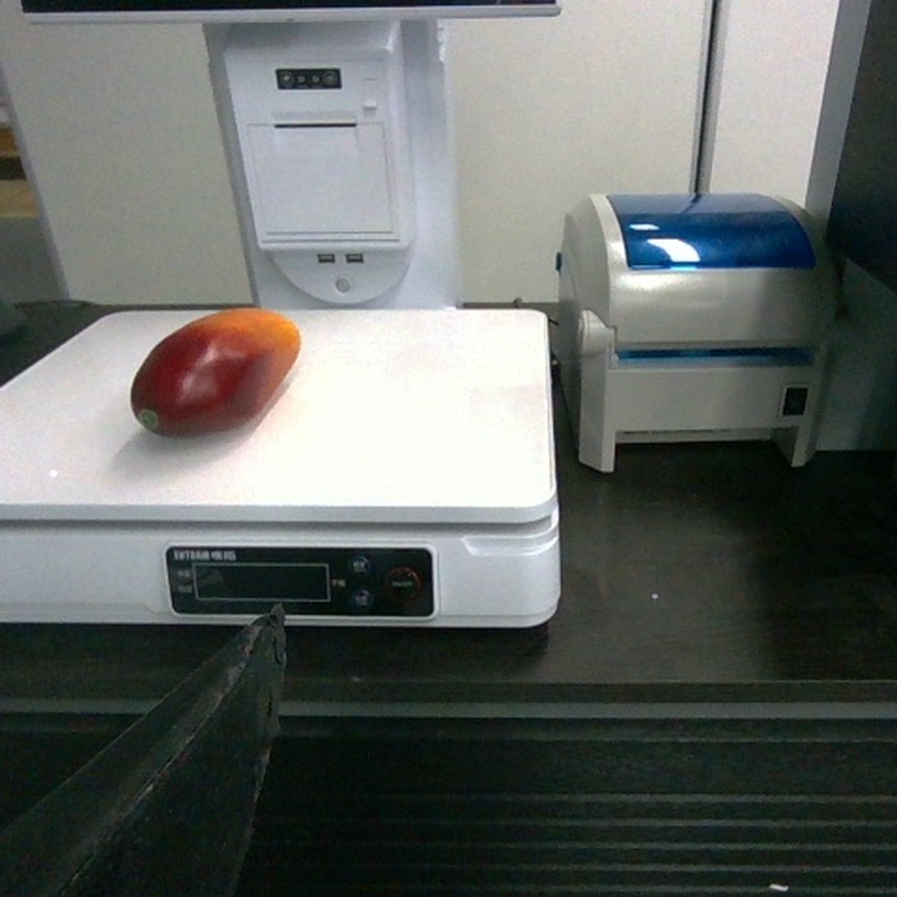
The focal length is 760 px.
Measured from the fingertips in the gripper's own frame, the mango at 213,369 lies 0.168 meters left, 0.082 meters down and 0.283 meters forward.
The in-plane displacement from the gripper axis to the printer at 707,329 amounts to 0.113 meters right and 0.102 meters down.
